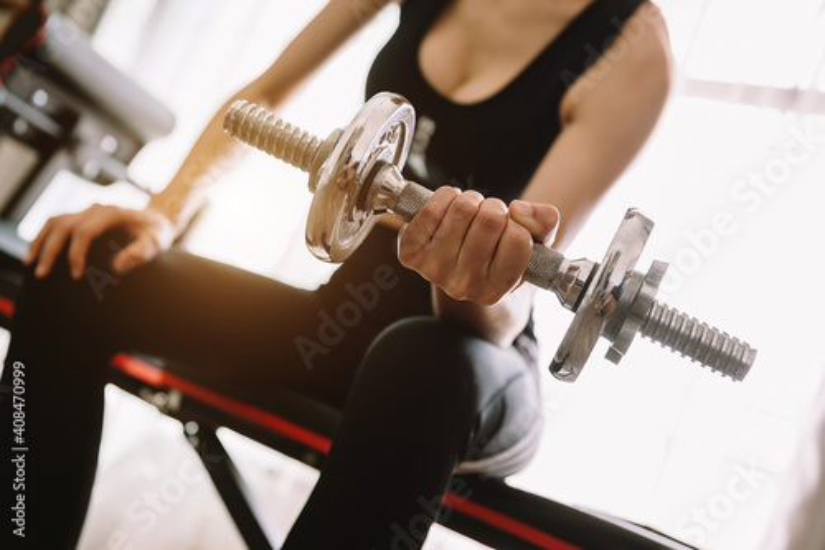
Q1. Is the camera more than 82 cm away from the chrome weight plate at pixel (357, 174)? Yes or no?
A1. no

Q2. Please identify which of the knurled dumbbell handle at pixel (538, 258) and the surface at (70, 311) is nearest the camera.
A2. the knurled dumbbell handle at pixel (538, 258)

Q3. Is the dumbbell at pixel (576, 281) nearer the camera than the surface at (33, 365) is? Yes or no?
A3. yes

